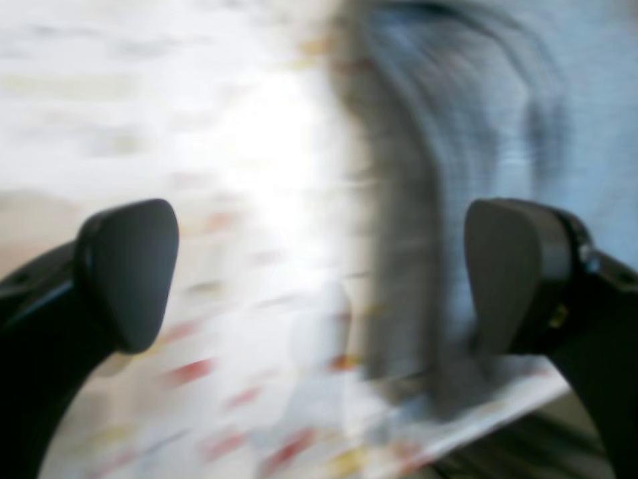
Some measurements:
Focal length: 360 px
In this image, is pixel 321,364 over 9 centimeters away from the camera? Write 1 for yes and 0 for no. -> 1
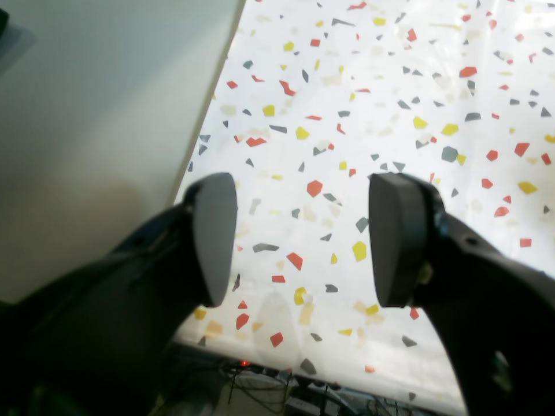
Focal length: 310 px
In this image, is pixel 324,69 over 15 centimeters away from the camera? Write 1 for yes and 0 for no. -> 1
